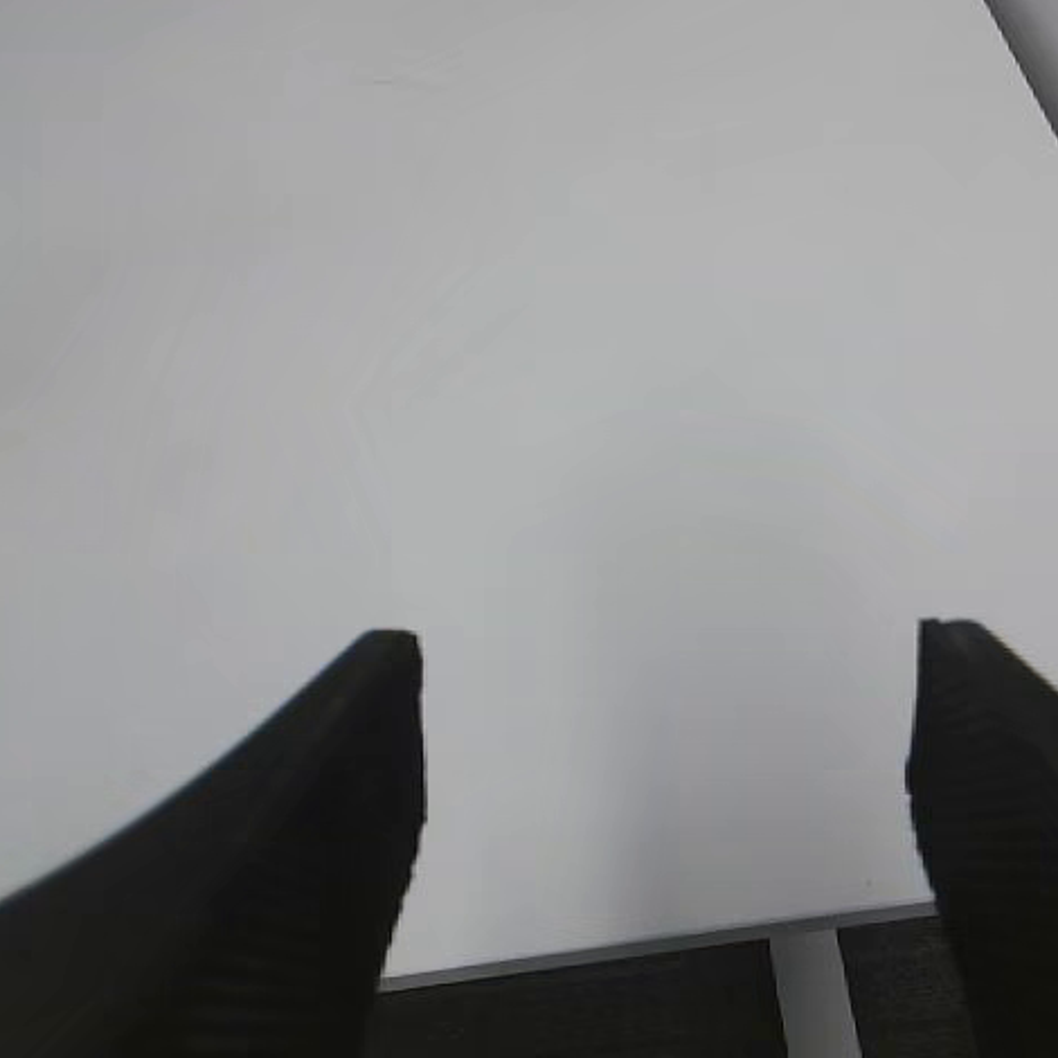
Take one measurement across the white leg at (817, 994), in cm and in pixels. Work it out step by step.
Physical span ≈ 5.4 cm
Endpoints: (780, 1001), (847, 989)
Span in pixels = √((847 − 780)² + (1001 − 989)²) = 68 px
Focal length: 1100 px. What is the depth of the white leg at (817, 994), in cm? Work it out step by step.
Distance = focal length × physical span / span in pixels = 1100 × 5.4 / 68 = 87.4 cm
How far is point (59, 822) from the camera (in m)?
0.34
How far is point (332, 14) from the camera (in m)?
0.59
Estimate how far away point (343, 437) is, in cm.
42.8
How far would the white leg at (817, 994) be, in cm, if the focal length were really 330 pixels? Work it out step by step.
Distance = focal length × physical span / span in pixels = 330 × 5.4 / 68 = 26.2 cm
